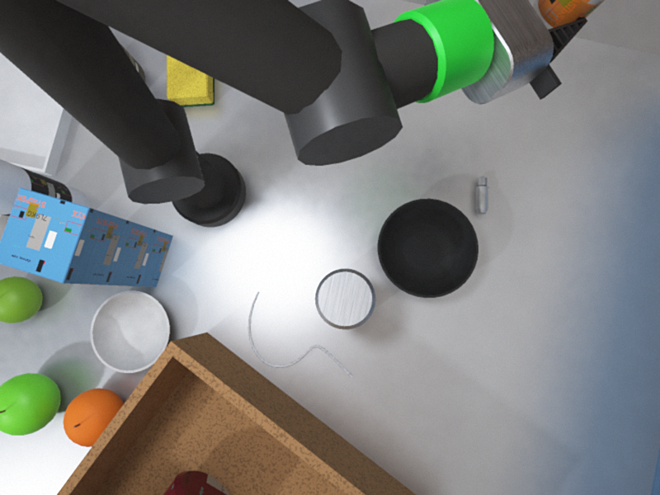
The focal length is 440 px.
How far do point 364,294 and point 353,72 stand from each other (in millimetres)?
259

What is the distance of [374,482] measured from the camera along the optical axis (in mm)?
502

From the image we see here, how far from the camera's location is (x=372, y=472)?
52.8 centimetres

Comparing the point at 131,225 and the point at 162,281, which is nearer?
the point at 131,225

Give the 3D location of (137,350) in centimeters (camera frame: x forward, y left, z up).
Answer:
(59.5, 26.2, -13.9)

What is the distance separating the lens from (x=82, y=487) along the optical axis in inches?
19.43

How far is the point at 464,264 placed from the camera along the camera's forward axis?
1.847ft

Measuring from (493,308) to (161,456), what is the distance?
481 mm

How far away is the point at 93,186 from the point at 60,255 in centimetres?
24.9

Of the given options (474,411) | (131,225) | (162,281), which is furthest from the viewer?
(162,281)

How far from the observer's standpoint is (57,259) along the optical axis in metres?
0.413

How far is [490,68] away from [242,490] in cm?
56.2

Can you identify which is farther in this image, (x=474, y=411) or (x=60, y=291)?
(x=60, y=291)

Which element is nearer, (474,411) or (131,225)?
(131,225)

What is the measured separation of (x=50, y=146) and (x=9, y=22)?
0.481 m

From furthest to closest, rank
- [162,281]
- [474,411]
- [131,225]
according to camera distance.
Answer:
[162,281] → [474,411] → [131,225]

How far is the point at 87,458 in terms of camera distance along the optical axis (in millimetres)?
469

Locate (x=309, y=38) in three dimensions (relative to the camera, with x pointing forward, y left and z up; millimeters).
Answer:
(245, 11, 117)

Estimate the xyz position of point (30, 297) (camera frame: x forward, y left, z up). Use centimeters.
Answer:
(57.5, 39.3, -6.5)

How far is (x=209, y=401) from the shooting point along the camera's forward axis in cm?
58.4

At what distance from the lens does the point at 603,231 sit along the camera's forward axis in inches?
23.03

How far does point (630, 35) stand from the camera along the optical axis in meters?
1.378

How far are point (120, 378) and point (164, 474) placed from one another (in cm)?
14.0
